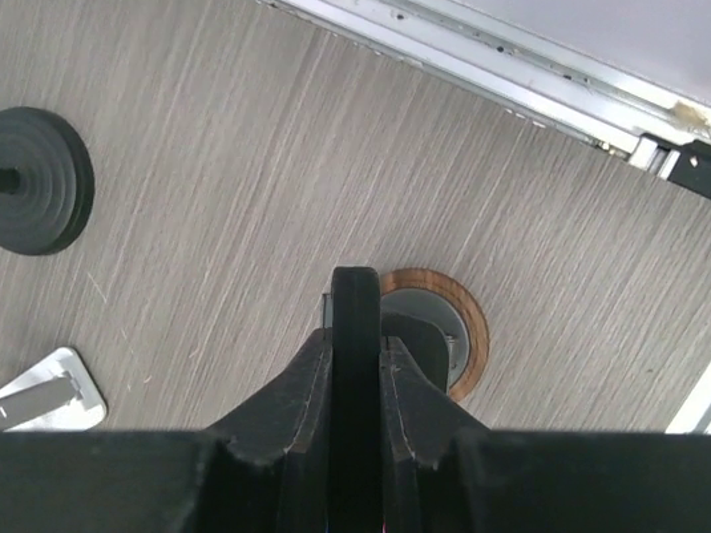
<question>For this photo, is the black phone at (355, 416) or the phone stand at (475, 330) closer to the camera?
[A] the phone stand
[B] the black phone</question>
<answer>B</answer>
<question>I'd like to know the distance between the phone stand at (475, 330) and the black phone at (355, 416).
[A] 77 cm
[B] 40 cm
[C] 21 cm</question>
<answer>C</answer>
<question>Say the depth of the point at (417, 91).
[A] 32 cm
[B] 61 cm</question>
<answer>A</answer>
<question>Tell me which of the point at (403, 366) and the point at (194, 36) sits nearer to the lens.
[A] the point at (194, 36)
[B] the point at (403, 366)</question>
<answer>B</answer>
